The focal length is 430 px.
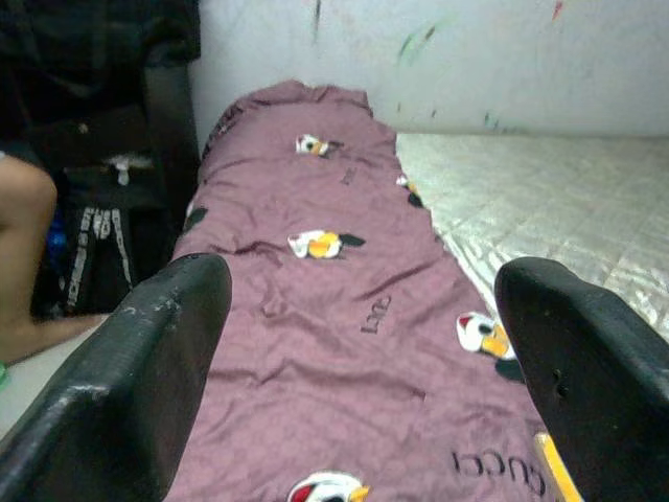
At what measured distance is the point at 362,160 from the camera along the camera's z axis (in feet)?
3.520

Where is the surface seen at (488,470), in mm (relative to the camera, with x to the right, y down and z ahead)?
(133, 191, 372)

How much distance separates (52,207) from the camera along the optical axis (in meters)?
0.884

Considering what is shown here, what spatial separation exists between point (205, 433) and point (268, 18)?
3.847 feet

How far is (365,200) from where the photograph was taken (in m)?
0.891

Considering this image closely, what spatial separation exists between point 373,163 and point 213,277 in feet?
3.275

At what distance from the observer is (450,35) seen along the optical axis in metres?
1.287

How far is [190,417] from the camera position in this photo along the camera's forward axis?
80 millimetres

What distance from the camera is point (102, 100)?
0.957 metres

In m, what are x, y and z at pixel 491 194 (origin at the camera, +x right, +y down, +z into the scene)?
(0.370, -0.140, 1.017)

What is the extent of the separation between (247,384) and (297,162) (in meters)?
0.671

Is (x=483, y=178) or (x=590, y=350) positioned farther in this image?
(x=483, y=178)

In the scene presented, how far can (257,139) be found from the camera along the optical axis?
109.5 cm

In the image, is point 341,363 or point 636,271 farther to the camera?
point 636,271

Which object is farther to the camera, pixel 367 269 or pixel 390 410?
pixel 367 269

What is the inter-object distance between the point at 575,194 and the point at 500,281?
1098mm

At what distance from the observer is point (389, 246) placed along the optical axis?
754 millimetres

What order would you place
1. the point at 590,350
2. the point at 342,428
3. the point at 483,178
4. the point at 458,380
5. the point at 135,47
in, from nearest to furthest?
1. the point at 590,350
2. the point at 342,428
3. the point at 458,380
4. the point at 135,47
5. the point at 483,178

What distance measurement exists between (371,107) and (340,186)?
0.546 meters

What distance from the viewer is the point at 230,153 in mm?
1053

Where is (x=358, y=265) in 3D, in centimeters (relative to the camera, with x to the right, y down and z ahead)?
(3.4, 2.1, 69.7)

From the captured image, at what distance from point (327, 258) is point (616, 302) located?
643 mm

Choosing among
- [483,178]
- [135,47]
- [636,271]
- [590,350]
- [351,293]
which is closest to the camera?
[590,350]
